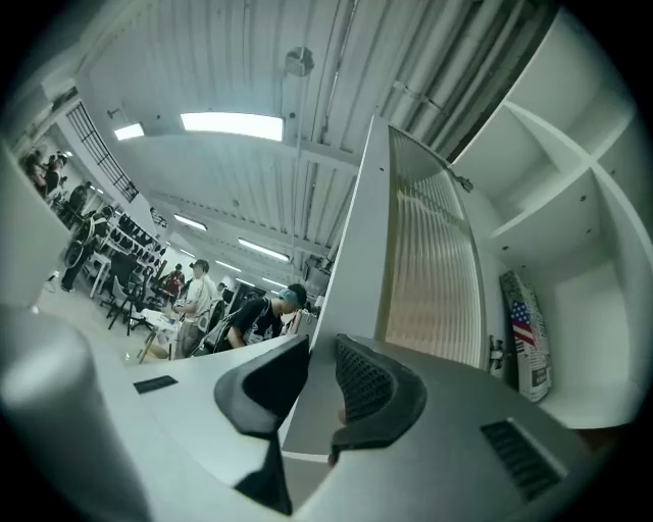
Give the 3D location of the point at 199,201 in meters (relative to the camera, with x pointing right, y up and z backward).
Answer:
(-2.903, 1.306, -2.878)

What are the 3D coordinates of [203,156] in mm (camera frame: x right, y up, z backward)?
(-1855, 1550, -1739)

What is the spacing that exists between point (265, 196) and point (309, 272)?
2070 millimetres

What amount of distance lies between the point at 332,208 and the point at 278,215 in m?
1.070

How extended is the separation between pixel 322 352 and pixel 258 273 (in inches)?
171.16

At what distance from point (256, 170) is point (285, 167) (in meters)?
0.465

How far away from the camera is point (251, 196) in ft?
7.650

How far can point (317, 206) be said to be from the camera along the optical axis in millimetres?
2171

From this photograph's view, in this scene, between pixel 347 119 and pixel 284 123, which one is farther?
pixel 347 119

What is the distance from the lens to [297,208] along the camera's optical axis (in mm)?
2321

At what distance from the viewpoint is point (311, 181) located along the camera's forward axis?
1811 millimetres

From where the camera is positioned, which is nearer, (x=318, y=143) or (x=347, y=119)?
(x=347, y=119)

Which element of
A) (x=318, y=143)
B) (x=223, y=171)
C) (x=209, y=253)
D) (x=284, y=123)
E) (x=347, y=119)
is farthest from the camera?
(x=209, y=253)

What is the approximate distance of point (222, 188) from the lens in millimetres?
2309

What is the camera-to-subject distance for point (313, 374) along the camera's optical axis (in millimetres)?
98

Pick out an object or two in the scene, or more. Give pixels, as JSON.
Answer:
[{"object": "white-framed ribbed-glass cabinet door", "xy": [360, 245]}]

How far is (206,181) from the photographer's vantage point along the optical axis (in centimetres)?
225.6

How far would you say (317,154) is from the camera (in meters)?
1.272
